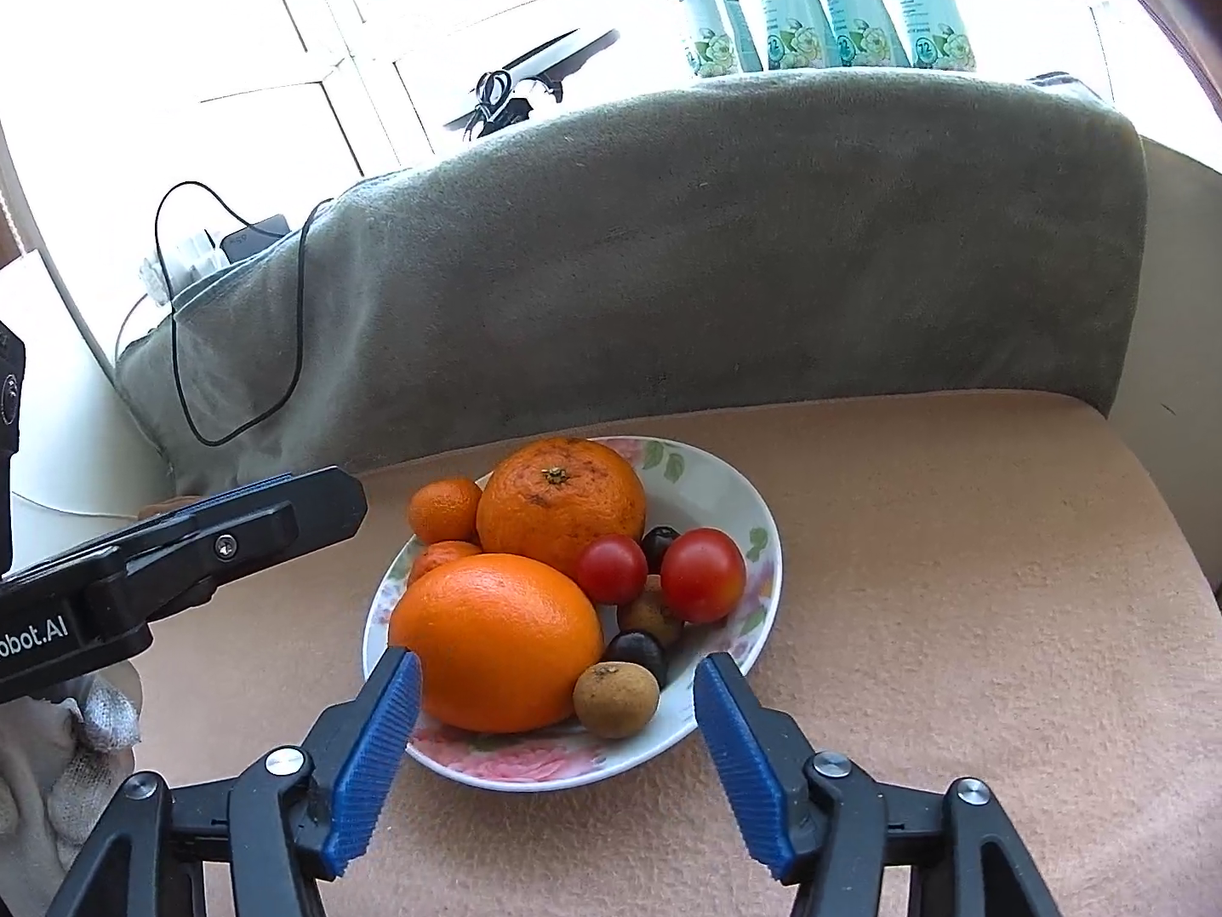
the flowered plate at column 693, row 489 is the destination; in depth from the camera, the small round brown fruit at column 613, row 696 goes farther
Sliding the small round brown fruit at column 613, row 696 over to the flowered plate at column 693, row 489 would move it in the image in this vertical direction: up.
